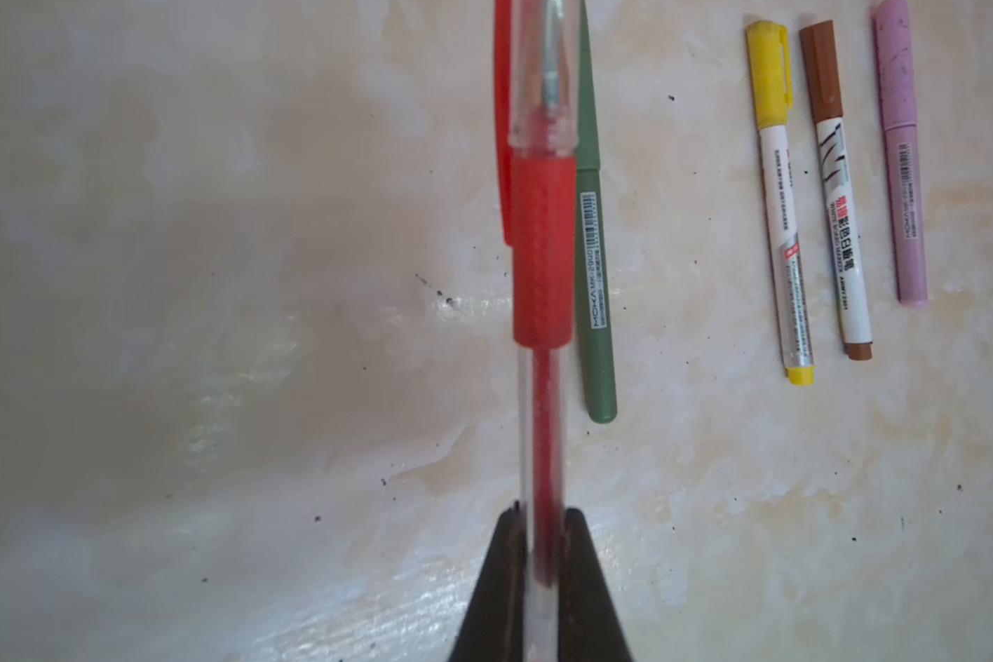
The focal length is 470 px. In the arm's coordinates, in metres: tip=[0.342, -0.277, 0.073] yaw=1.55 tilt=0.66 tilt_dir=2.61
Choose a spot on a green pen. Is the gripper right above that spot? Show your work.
Green pen: pixel (592, 281)
Spot straight below the gripper: (466, 452)
Offset right in the image ~ 0.040 m
Offset up in the image ~ 0.051 m
Image right, in the arm's axes = (cos(yaw), sin(yaw)) = (cos(1.55), sin(1.55)) = (0.021, 1.000)
Image up, in the arm's axes = (-sin(yaw), cos(yaw)) = (-1.000, 0.021)
Move = offset right * image right + offset up * image up = 0.040 * (0.021, 1.000) + 0.051 * (-1.000, 0.021) = (-0.050, 0.041) m
Target = tip + move = (0.342, -0.277) + (-0.050, 0.041) = (0.292, -0.236) m
Length of the move = sqrt((-0.050)**2 + 0.041**2) = 0.065 m
Lined up (within 0.02 m)? 0.065 >= 0.02, so no
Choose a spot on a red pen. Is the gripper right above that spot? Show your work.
Red pen: pixel (536, 24)
Spot straight below the gripper: (466, 452)
Offset right in the image ~ -0.012 m (measured parallel to the ground, though from here the point appears right of the landing spot)
Offset up in the image ~ 0.080 m
Image right, in the arm's axes = (cos(yaw), sin(yaw)) = (cos(1.55), sin(1.55)) = (0.021, 1.000)
Image up, in the arm's axes = (-sin(yaw), cos(yaw)) = (-1.000, 0.021)
Move = offset right * image right + offset up * image up = -0.012 * (0.021, 1.000) + 0.080 * (-1.000, 0.021) = (-0.080, -0.010) m
Target = tip + move = (0.342, -0.277) + (-0.080, -0.010) = (0.262, -0.287) m
Length of the move = sqrt((-0.080)**2 + (-0.010)**2) = 0.081 m
Lined up (within 0.02 m)? 0.081 >= 0.02, so no
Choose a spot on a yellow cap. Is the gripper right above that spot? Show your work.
Yellow cap: pixel (766, 36)
Spot straight below the gripper: (466, 452)
Offset right in the image ~ 0.121 m
Offset up in the image ~ 0.147 m
Image right, in the arm's axes = (cos(yaw), sin(yaw)) = (cos(1.55), sin(1.55)) = (0.021, 1.000)
Image up, in the arm's axes = (-sin(yaw), cos(yaw)) = (-1.000, 0.021)
Move = offset right * image right + offset up * image up = 0.121 * (0.021, 1.000) + 0.147 * (-1.000, 0.021) = (-0.144, 0.124) m
Target = tip + move = (0.342, -0.277) + (-0.144, 0.124) = (0.198, -0.153) m
Length of the move = sqrt((-0.144)**2 + 0.124**2) = 0.190 m
Lined up (within 0.02 m)? 0.190 >= 0.02, so no
